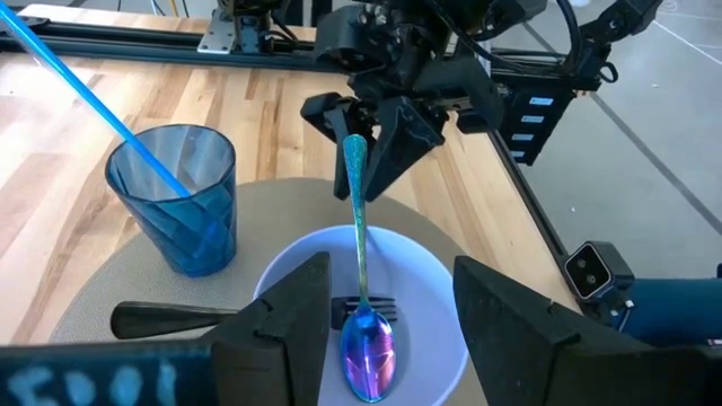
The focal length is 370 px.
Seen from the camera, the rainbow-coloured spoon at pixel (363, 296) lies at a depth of 29.4 centimeters.
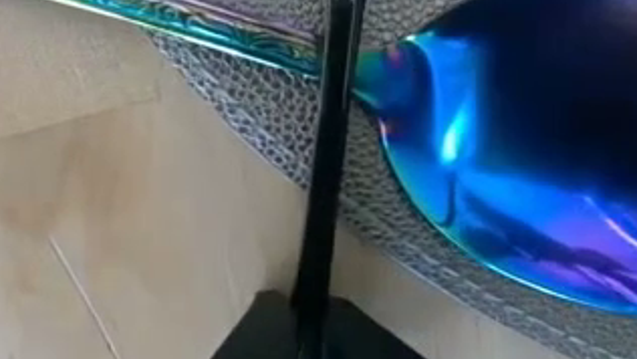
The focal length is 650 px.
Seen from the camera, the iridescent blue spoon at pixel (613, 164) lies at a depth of 9.8 centimeters.
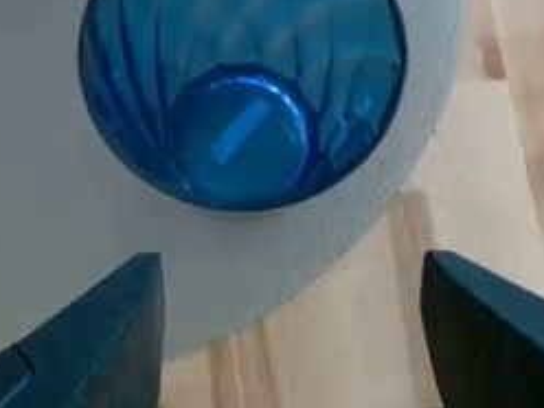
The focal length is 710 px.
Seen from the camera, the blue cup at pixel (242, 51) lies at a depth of 29.0 centimeters.
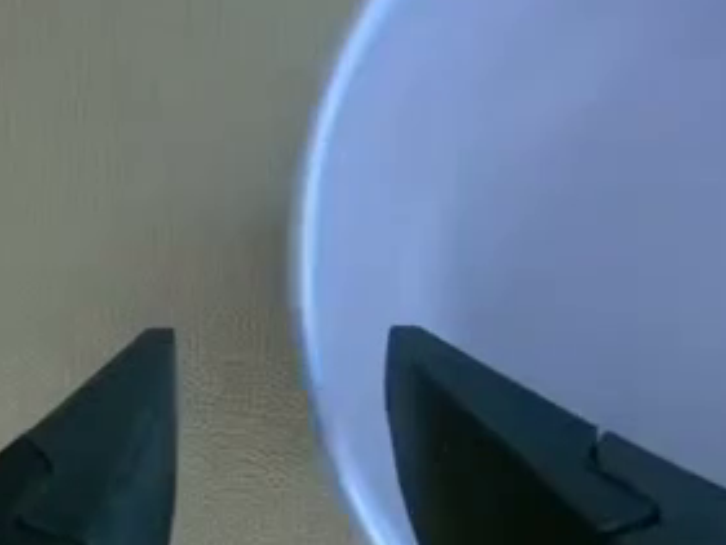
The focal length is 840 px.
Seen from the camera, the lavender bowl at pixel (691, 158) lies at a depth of 18.8 centimeters.
